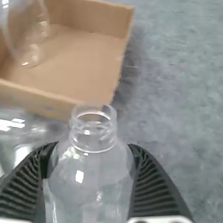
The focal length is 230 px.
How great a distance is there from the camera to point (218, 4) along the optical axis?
17.47 inches

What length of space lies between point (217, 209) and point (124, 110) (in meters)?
0.151

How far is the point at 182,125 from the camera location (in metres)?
0.300

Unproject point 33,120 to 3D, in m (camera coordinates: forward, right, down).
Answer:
(0.283, -0.099, 0.011)

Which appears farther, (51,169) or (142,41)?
(142,41)

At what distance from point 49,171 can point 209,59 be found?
0.332m

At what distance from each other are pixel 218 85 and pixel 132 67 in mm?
126

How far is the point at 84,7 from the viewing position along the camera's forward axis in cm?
33.7

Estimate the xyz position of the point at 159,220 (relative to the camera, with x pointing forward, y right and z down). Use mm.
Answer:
(77, 16, 36)

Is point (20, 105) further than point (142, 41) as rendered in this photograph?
No

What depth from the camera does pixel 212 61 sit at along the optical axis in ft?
1.198

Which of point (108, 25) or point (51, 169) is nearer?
point (51, 169)

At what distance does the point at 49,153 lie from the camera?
0.384ft

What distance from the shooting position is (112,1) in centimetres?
42.4

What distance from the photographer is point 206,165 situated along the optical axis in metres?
0.274

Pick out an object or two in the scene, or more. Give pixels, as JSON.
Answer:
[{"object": "upright open-necked bottle", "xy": [91, 143]}]

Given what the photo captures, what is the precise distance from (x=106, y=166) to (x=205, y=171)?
0.201 m

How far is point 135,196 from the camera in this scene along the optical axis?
0.305 feet
